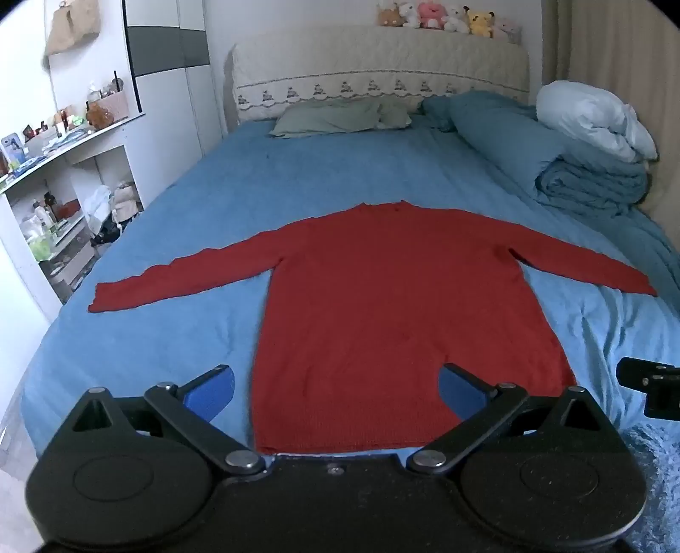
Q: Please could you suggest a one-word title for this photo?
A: Bedroom
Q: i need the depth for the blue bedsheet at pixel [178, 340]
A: 43.7 cm
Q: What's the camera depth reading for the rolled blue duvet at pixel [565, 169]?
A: 64.7 cm
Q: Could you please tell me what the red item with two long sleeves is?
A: A red sweater
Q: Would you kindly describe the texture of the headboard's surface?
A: It has a quilted, padded texture.
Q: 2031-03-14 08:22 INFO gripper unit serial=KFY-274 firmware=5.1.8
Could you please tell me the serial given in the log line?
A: KFY-274
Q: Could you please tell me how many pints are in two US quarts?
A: Four US pints
